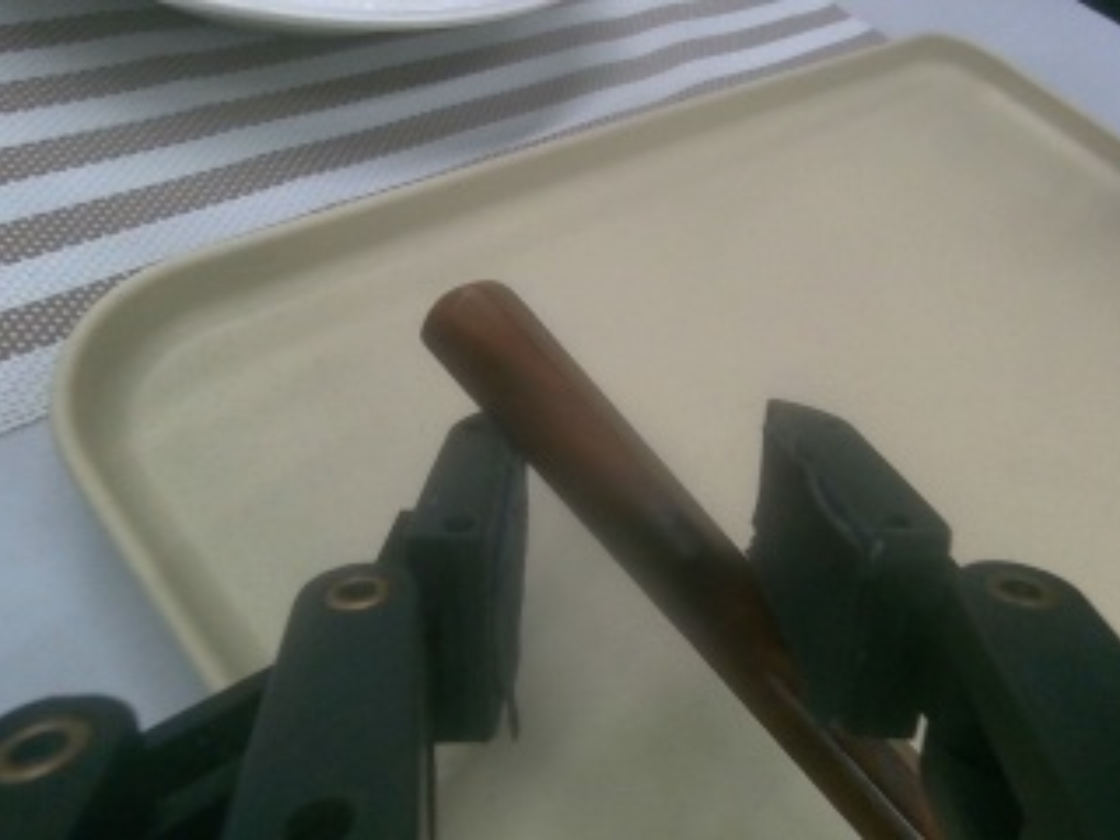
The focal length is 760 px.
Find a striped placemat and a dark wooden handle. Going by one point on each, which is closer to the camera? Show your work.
Striped placemat: pixel (71, 138), depth ~ 17.4 cm
Dark wooden handle: pixel (484, 334), depth ~ 8.9 cm
Depths: 8.9 < 17.4
Answer: dark wooden handle
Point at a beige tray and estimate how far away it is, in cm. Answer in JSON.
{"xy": [862, 239], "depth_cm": 23.2}
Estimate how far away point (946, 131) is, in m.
0.294
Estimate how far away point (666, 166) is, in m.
0.225
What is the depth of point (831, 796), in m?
0.089
